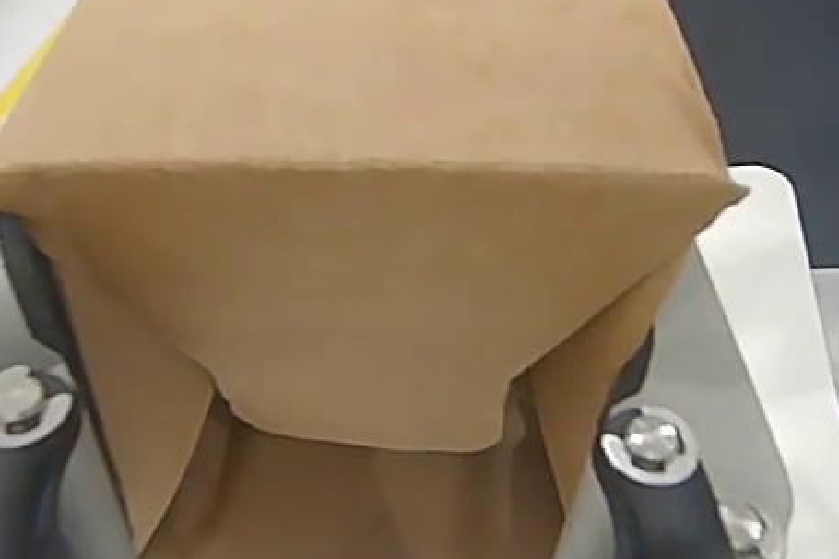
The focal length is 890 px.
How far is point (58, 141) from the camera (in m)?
0.10
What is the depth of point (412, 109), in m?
0.10
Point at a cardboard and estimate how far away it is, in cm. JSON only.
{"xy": [360, 181], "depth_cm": 9.3}
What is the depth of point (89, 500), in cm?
8.8
